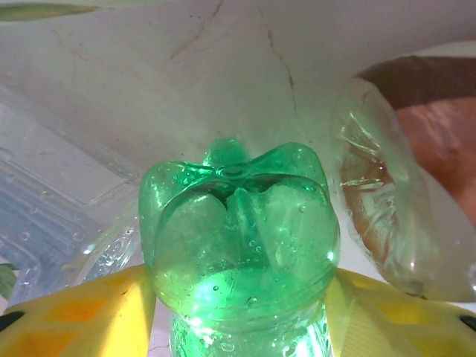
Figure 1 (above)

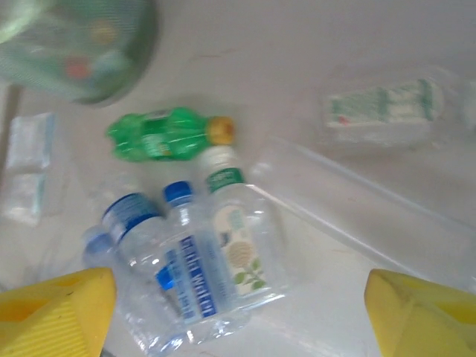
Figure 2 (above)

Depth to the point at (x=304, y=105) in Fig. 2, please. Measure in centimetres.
30.7 centimetres.
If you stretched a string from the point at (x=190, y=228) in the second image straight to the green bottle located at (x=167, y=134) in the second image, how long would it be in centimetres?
10.2 centimetres.
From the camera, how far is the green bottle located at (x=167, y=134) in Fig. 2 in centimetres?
30.9 centimetres.
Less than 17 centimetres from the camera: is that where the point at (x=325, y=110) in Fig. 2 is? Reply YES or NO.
NO.
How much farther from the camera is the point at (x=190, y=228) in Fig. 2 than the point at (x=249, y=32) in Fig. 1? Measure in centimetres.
19.4 centimetres.
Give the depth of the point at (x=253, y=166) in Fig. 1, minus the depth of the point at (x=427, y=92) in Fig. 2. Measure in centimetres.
-10.8 centimetres.
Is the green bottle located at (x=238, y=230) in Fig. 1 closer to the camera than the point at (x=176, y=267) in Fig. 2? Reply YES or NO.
YES.
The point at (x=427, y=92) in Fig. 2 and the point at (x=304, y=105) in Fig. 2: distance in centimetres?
12.1 centimetres.
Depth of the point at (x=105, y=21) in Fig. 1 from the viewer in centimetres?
10.2 centimetres.
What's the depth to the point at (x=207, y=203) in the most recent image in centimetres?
31.1 centimetres.
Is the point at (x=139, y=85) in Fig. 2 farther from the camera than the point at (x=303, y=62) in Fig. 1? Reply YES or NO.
YES.
